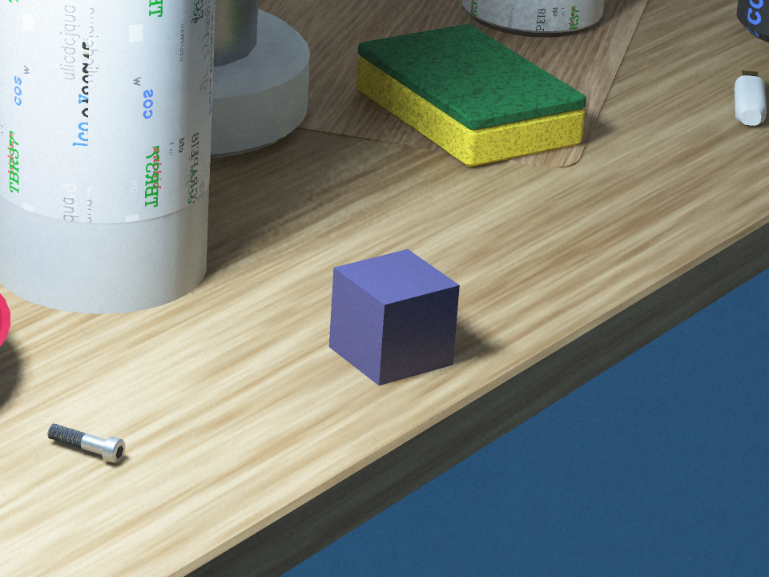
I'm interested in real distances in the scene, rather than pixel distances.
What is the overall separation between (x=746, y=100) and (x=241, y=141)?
0.248m

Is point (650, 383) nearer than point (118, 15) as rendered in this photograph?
No

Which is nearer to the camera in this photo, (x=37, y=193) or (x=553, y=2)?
(x=37, y=193)

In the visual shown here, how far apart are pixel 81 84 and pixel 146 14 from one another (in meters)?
0.037

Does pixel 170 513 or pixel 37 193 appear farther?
pixel 37 193

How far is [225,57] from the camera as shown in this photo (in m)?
1.165

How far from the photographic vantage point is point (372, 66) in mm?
1222

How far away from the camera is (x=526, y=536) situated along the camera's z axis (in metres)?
2.643

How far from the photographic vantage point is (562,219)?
1.127m

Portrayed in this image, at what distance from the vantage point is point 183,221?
3.363 ft

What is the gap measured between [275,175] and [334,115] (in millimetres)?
72

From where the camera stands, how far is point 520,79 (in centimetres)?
120.0

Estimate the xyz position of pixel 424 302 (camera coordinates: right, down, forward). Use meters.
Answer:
(0.015, 0.005, 0.981)

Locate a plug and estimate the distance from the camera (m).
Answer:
(750, 98), 1.231 m

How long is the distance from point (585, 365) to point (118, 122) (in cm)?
21.5

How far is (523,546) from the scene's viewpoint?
262.5 cm

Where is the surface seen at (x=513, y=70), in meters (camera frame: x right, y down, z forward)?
(0.060, -0.102, 1.210)

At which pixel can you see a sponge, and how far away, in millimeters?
(470,94), 1180 millimeters

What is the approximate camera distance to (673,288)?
3.573ft
